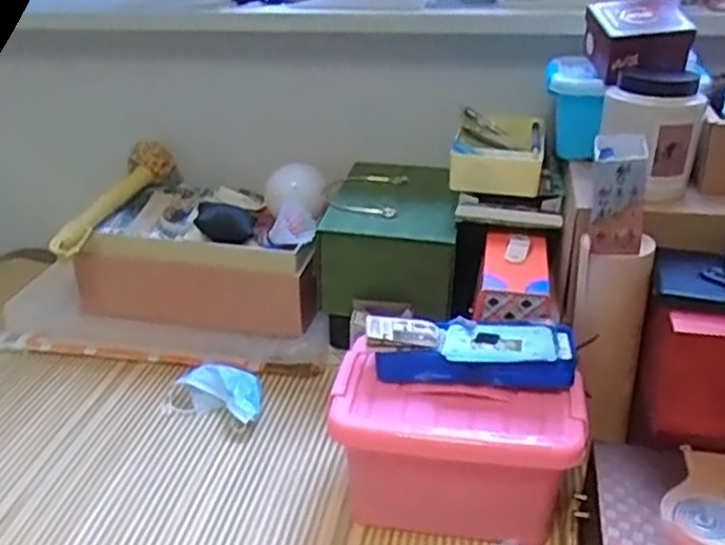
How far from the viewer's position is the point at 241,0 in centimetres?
118.0

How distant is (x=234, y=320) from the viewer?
1077 millimetres

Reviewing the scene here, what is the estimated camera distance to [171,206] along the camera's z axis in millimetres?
1147

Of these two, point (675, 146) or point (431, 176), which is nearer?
point (675, 146)

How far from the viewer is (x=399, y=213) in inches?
40.35

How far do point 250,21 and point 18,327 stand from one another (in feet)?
1.99

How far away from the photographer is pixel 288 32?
1.15 metres

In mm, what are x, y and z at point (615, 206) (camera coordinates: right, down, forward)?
(251, -65, 728)

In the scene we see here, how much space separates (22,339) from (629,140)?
91.4 cm

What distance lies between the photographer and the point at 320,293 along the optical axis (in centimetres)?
102.0

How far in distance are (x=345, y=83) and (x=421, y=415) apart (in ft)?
2.04

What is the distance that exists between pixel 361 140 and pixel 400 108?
10.3 centimetres

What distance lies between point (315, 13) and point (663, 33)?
498mm

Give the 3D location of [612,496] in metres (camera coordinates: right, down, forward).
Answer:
(0.236, 0.212, 0.695)

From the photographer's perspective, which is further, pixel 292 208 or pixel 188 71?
pixel 188 71

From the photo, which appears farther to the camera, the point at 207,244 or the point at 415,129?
the point at 415,129

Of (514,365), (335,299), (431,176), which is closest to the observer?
(514,365)

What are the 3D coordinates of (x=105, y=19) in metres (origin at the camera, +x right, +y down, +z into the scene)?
(-0.432, -0.425, 1.233)

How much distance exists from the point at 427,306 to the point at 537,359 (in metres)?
0.25

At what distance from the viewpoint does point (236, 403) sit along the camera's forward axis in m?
0.95

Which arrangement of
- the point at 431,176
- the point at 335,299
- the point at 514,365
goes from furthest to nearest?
the point at 431,176 > the point at 335,299 > the point at 514,365

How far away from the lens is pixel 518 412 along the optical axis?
748 mm

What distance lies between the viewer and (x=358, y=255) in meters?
0.97
